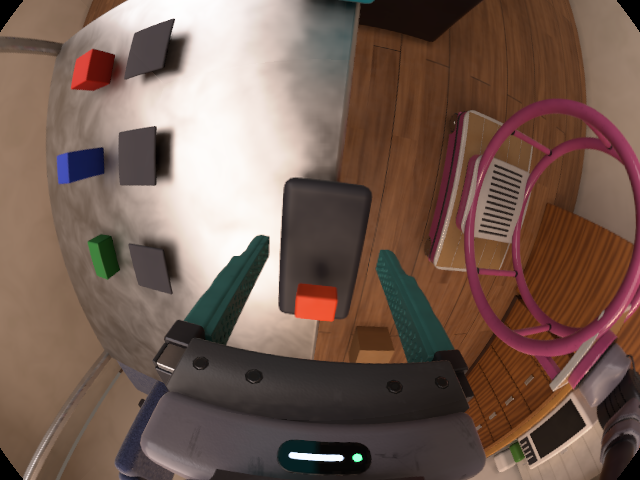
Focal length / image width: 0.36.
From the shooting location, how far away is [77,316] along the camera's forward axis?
49.21 inches

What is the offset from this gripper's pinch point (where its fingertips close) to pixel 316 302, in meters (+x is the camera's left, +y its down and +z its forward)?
(0.005, 0.035, -0.009)

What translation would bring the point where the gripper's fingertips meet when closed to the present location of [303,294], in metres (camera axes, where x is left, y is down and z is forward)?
(0.015, 0.029, -0.009)

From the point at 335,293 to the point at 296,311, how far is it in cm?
3.2

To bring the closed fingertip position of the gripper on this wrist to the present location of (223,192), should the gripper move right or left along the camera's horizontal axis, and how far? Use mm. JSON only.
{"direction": "left", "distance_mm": 95}

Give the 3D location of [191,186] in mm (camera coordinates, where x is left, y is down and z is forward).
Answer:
(128, -53, 201)

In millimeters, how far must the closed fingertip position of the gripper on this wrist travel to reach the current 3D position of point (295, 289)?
53

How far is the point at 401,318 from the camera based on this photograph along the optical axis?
0.105 meters

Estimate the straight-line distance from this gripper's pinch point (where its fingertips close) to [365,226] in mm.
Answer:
40

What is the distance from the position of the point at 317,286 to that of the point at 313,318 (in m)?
0.024

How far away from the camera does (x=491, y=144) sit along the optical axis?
2.219 feet

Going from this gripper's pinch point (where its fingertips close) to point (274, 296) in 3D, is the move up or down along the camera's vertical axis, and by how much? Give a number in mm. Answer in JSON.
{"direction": "down", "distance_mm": 53}

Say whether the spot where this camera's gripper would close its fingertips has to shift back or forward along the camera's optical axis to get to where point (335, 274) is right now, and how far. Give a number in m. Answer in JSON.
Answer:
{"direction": "forward", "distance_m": 0.025}

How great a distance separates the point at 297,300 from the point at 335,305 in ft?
0.090

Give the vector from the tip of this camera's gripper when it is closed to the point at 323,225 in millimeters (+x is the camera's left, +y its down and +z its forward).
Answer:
(0, -21, 9)

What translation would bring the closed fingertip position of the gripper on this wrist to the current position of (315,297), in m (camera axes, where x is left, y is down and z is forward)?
(0.006, 0.031, -0.010)

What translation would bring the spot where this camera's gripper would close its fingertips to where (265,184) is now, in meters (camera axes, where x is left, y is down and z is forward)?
(0.052, -0.060, 0.032)

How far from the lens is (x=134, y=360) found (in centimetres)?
33.7

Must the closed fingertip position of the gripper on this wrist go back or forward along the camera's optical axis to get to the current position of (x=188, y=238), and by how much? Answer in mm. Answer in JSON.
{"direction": "forward", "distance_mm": 54}

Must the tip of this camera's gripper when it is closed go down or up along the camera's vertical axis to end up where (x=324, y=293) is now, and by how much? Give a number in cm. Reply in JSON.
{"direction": "down", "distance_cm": 2.9}
